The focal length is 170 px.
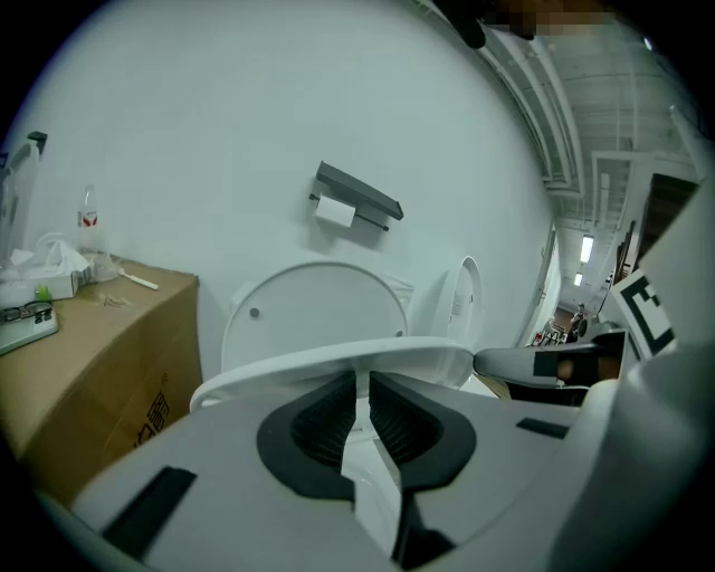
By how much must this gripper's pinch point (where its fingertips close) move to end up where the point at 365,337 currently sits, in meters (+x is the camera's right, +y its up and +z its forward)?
(0.004, -0.041, 0.194)

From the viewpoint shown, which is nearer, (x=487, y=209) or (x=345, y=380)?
(x=345, y=380)

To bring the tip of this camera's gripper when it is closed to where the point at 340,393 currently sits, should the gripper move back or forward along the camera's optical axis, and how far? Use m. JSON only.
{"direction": "back", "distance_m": 0.031}

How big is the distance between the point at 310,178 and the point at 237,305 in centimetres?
41.3

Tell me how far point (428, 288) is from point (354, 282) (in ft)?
1.873

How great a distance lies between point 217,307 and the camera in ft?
1.417

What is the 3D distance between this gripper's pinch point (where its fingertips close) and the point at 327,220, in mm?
420

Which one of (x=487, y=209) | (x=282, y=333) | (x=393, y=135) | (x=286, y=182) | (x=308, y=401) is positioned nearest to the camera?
(x=308, y=401)

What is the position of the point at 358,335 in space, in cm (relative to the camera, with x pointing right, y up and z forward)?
(-0.3, -8.8, 29.6)

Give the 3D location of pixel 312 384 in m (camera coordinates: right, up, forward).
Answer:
(-0.025, -0.053, 0.082)

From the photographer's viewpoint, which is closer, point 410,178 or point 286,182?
point 286,182

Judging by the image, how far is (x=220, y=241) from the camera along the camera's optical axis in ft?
1.281

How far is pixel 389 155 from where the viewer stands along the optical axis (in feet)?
1.626

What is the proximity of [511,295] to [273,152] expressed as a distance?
1881 mm

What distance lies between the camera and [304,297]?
249 mm

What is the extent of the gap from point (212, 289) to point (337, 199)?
0.461 meters

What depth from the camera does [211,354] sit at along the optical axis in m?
0.451

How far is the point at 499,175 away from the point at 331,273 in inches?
49.61

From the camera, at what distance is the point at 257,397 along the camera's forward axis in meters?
0.063

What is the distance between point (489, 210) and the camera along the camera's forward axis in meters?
0.793

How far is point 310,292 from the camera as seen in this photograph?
25.2cm

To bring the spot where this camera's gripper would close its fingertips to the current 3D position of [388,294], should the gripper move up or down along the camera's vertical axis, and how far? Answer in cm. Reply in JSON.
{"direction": "up", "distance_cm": 4.0}

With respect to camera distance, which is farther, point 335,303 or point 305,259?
point 305,259

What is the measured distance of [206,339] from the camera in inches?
17.07

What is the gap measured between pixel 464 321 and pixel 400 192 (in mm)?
698

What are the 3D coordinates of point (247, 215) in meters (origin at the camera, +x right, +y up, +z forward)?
(-0.314, 0.202, 0.401)

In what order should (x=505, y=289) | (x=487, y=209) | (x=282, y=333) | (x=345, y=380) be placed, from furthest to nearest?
(x=505, y=289), (x=487, y=209), (x=282, y=333), (x=345, y=380)
